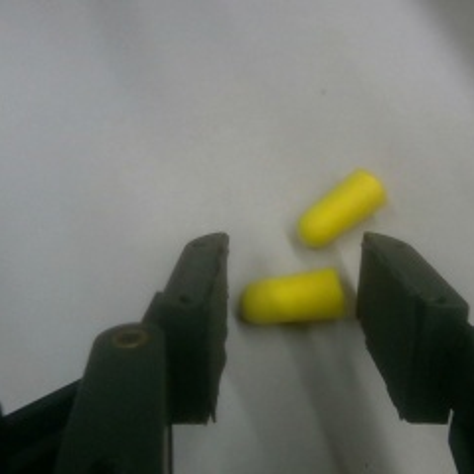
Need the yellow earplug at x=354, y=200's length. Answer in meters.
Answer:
about 0.025 m
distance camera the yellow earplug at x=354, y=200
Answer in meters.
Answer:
about 0.111 m
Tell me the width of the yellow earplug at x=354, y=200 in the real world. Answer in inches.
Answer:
about 0.4 in
